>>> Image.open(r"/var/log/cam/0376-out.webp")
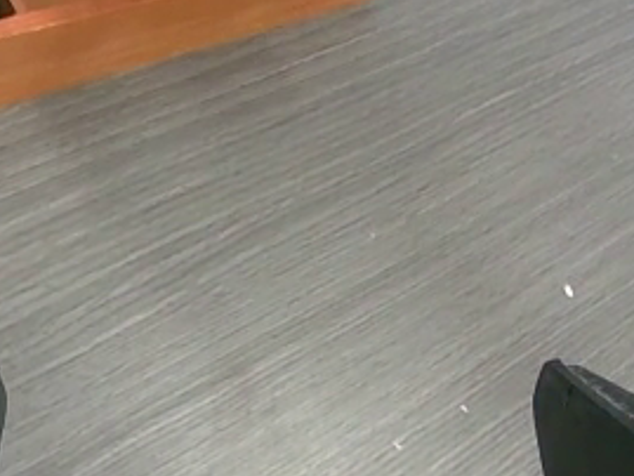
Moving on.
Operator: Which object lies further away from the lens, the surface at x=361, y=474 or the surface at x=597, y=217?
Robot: The surface at x=597, y=217
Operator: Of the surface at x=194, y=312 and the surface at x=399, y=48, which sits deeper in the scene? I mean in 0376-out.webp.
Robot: The surface at x=399, y=48
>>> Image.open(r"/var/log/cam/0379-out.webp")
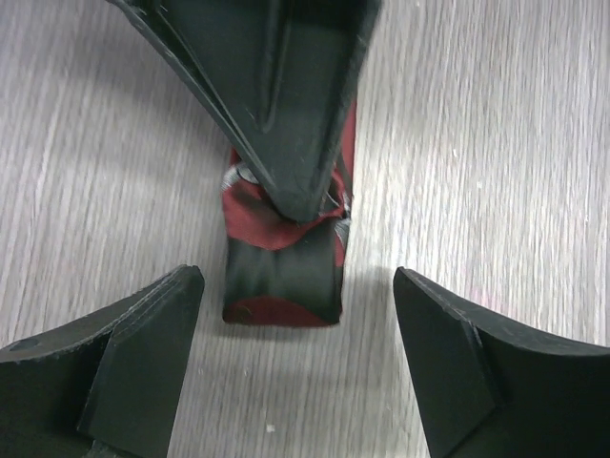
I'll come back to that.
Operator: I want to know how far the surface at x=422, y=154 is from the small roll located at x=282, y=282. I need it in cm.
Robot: ~8.9 cm
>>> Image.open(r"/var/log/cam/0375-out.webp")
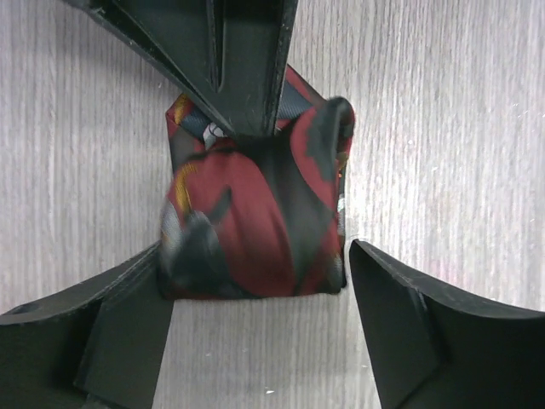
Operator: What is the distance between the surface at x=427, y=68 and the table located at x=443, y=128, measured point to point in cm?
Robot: ~3.1 cm
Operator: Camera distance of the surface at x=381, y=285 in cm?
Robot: ~11.0 cm
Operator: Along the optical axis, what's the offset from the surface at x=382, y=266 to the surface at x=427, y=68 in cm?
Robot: ~5.8 cm
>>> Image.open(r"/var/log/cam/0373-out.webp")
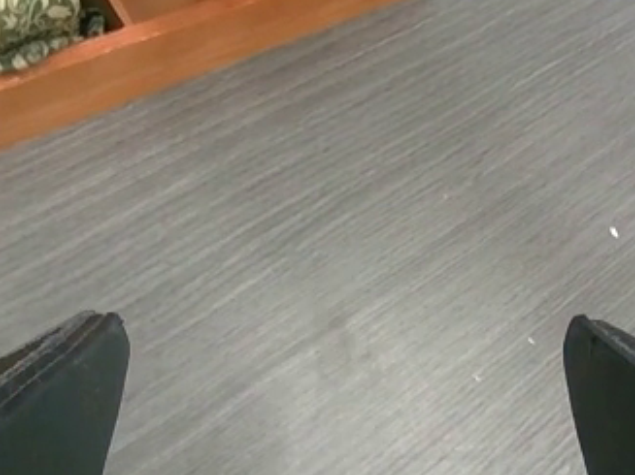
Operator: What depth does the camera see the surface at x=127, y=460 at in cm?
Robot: ~27.9 cm
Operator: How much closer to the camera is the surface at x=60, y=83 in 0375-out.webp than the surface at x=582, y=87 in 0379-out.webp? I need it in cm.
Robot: 2.8 cm
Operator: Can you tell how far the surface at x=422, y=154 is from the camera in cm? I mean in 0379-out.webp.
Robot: ~17.1 cm
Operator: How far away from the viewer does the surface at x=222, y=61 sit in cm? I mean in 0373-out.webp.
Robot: ~33.7 cm
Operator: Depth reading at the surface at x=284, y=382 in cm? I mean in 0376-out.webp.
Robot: ~33.8 cm
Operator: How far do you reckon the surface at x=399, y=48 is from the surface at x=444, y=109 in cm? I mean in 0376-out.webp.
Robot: ~3.4 cm
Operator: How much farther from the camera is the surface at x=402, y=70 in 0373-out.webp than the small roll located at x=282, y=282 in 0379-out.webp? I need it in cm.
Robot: 23.6 cm
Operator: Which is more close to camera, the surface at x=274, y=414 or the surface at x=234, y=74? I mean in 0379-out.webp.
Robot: The surface at x=234, y=74
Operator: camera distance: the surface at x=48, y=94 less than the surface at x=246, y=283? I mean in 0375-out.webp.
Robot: Nope
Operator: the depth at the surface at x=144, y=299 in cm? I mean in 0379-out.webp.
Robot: ~10.7 cm
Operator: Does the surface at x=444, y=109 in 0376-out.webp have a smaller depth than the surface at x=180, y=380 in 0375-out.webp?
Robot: Nope
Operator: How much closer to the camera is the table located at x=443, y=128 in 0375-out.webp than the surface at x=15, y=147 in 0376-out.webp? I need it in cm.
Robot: 16.2 cm
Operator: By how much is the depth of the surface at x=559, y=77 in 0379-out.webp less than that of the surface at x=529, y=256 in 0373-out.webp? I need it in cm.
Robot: 17.6 cm
